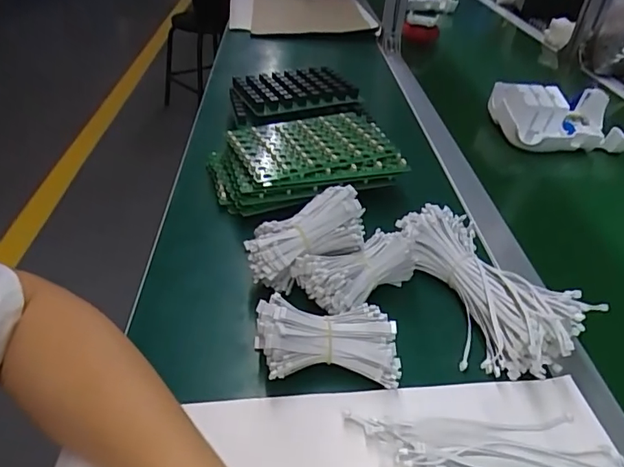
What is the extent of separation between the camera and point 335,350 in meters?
0.37

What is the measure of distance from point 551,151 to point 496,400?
1.556ft

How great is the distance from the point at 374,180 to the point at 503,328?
0.23 m

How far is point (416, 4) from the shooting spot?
4.318 feet

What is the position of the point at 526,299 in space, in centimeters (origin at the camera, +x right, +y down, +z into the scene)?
(17.4, 5.3, 39.5)

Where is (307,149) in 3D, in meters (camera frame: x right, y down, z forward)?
(-0.005, -0.098, 0.569)

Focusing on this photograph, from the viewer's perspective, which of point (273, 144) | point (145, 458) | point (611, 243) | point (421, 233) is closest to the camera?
point (145, 458)

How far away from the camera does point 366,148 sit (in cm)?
57.7

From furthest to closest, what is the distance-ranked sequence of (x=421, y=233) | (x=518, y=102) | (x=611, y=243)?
(x=611, y=243)
(x=518, y=102)
(x=421, y=233)

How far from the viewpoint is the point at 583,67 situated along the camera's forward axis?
40.20 inches

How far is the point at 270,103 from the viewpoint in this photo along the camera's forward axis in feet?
2.21

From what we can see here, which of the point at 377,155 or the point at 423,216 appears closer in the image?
the point at 423,216

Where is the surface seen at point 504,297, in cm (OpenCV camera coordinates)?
(16.0, 5.4, 40.5)

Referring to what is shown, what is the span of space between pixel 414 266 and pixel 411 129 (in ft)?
1.36

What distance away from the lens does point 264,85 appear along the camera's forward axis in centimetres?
69.3

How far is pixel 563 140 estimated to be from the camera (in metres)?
0.70

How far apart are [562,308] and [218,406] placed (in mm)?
275

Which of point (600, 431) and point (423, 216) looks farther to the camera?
point (423, 216)

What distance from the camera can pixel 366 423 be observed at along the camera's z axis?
0.34 meters

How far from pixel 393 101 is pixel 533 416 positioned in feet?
1.93

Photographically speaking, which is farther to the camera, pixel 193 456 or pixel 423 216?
pixel 423 216

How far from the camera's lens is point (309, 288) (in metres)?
0.42

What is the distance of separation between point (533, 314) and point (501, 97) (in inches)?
18.27
